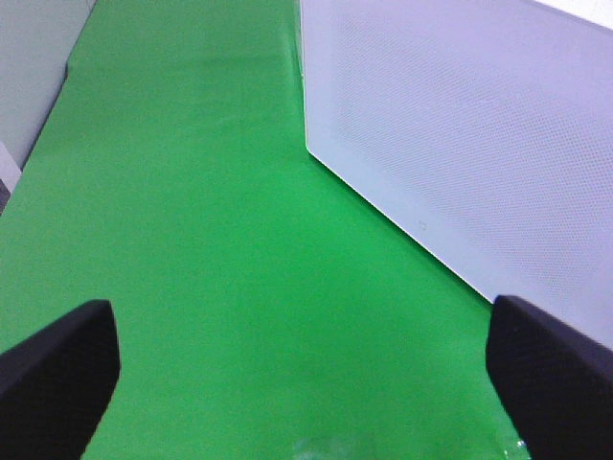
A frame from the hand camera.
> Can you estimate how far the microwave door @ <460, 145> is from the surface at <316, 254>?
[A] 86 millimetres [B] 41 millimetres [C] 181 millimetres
[C]
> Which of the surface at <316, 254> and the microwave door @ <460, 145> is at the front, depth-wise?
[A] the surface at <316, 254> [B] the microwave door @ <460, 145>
[B]
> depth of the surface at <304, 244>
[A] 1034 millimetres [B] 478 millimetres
[B]
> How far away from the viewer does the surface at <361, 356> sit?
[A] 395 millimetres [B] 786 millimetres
[A]
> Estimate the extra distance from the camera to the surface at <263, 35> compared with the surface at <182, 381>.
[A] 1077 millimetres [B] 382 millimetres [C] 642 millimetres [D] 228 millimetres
[B]
